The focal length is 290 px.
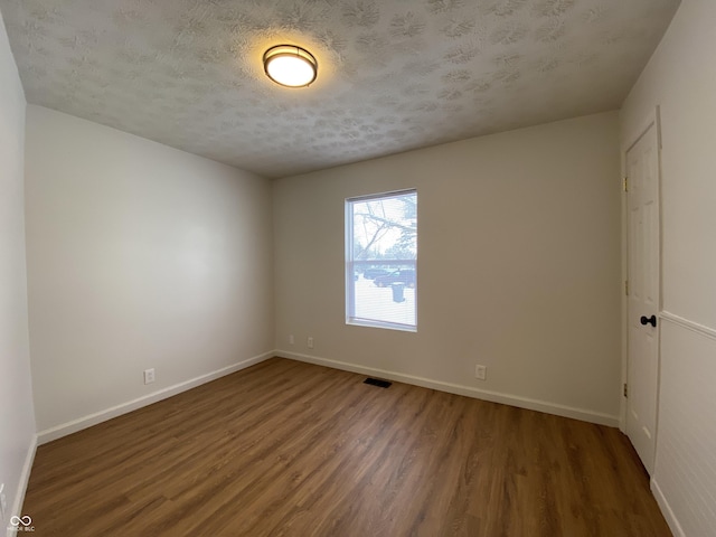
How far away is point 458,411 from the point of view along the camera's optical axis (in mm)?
2477

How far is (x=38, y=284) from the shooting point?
2.04m

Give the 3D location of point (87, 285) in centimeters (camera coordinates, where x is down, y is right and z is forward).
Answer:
(14, -215, 228)

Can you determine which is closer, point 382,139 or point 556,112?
point 556,112

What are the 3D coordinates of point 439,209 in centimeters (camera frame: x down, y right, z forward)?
(-59, 81, 285)

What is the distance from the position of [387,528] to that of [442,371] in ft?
5.45

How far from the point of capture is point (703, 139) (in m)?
1.16

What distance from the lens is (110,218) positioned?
7.89ft

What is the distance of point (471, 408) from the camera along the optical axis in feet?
8.23

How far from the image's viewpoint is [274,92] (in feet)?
6.33

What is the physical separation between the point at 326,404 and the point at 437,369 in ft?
3.80

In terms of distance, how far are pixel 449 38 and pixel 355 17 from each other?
1.62ft

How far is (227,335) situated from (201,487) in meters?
1.90

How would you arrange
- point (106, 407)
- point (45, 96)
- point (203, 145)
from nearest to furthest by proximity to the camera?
point (45, 96) → point (106, 407) → point (203, 145)

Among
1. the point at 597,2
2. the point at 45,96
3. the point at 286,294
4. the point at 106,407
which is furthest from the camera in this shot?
the point at 286,294

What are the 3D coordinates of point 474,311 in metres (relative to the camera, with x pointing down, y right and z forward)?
(0.41, 1.10, 2.69)

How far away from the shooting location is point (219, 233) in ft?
10.8

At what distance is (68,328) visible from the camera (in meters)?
2.17

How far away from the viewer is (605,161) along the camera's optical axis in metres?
2.19

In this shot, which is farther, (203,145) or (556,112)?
(203,145)

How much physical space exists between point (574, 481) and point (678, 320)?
3.53ft

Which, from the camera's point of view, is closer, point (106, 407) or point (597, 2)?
point (597, 2)

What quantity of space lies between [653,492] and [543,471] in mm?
510
